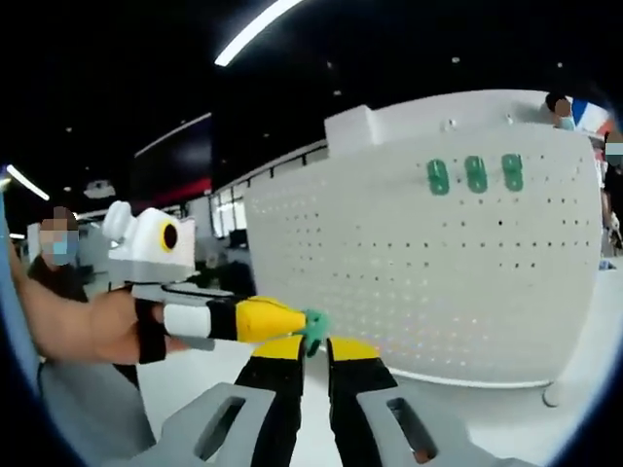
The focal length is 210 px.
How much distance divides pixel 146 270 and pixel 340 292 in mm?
293

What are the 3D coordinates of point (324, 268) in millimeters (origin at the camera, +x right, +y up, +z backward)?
(17, -48, -360)

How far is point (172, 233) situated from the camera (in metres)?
0.152

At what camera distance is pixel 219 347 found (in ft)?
1.369

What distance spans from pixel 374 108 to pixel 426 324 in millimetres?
3075

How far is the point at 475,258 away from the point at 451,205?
2.85 inches

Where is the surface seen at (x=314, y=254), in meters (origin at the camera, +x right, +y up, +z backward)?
(0.000, -0.025, -0.371)

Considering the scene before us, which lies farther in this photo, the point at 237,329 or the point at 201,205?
the point at 201,205

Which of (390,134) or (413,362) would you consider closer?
(413,362)

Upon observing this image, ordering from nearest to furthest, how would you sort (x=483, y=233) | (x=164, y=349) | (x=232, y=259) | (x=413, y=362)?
(x=164, y=349) < (x=483, y=233) < (x=413, y=362) < (x=232, y=259)

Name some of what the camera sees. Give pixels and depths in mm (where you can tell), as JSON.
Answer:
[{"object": "white tabletop", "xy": [584, 390]}, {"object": "small green hook", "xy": [314, 328], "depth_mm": 139}, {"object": "white pegboard", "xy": [468, 283], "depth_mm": 204}]

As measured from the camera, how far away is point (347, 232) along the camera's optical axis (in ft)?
1.045

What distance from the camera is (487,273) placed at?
186 mm

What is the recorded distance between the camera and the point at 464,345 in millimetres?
208

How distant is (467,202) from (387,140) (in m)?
2.768

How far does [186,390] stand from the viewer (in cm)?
25.2

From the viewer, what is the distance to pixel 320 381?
0.984 ft

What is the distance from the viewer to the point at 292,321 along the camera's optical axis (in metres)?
0.133
